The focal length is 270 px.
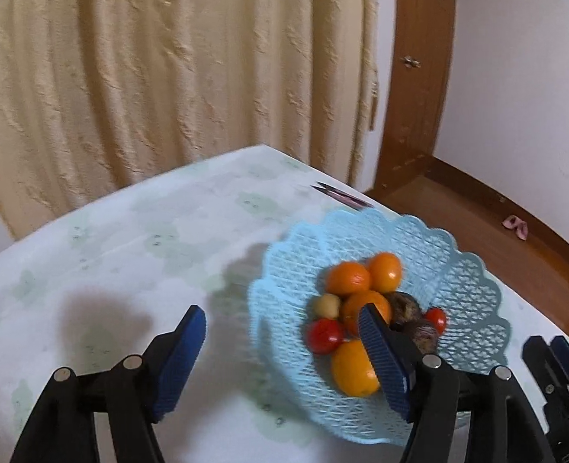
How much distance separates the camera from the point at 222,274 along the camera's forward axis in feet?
0.885

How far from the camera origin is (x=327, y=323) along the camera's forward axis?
195 millimetres

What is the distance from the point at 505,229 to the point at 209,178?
229.9cm

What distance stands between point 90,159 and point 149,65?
26.9 centimetres

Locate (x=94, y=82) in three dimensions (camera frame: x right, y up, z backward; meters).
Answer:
(-0.425, 0.337, -0.412)

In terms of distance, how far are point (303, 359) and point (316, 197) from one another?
0.826 feet

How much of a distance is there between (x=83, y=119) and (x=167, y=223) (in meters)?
0.423

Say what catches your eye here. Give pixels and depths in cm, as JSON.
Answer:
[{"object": "cream curtain", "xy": [155, 61], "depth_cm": 46.6}, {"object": "light blue lattice basket", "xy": [467, 282], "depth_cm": 20.9}, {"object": "small pale fruit", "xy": [327, 306], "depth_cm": 21.1}, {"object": "table", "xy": [112, 265], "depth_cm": 27.1}]

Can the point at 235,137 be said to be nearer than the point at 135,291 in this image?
No

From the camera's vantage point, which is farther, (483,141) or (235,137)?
(483,141)

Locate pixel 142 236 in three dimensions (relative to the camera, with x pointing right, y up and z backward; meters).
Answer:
(-0.184, -0.006, -0.311)

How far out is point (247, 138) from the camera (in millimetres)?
762

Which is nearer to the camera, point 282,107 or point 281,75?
point 281,75

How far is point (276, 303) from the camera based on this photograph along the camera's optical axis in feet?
0.669

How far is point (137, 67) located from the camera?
18.72 inches

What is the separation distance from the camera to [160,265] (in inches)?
10.88

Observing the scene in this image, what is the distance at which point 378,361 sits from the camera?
3.39 inches

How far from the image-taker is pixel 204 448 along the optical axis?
5.37 inches
